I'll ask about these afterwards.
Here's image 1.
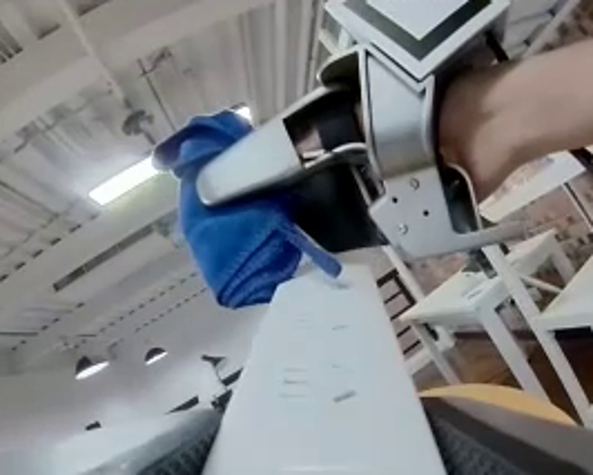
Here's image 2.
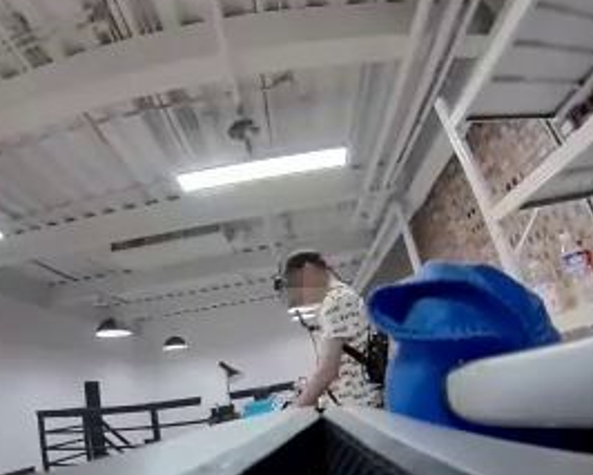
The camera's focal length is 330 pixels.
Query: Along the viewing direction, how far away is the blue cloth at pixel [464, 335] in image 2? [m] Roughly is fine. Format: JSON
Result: {"result_m": 0.1}
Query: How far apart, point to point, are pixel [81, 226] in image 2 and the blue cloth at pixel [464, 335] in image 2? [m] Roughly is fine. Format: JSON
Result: {"result_m": 3.8}
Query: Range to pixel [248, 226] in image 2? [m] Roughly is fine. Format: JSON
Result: {"result_m": 3.8}
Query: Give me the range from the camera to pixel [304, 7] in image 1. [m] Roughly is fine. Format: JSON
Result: {"result_m": 2.0}
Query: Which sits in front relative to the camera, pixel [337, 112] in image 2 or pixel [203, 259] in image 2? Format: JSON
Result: {"result": "pixel [337, 112] in image 2"}
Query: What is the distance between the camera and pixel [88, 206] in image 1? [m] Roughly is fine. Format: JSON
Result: {"result_m": 2.8}
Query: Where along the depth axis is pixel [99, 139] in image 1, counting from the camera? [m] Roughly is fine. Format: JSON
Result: {"result_m": 2.2}
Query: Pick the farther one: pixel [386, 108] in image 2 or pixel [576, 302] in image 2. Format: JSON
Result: {"result": "pixel [386, 108] in image 2"}
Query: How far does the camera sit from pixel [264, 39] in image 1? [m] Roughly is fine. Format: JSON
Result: {"result_m": 2.3}
